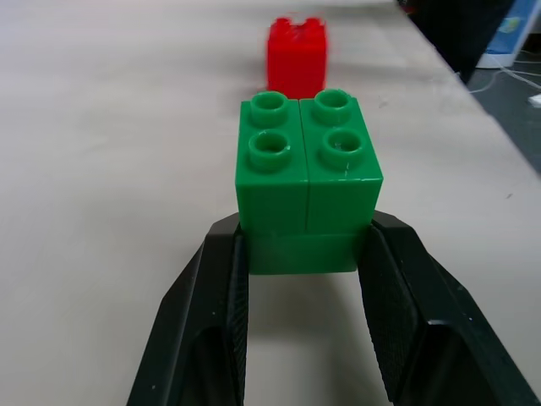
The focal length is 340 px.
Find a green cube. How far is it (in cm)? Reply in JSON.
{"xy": [308, 181], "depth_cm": 7.4}
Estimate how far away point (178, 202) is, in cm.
13.1
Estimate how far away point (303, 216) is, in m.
0.081
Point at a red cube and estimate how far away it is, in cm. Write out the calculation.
Position in the image: (296, 55)
Endpoints: (266, 58), (327, 58)
Size in the image = 327 - 266 = 61 px
True size ~ 2.9 cm
Distance from the camera = focal length * true size / size in the image = 340 * 2.9 / 61 = 16.2 cm
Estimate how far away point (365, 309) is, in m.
0.092
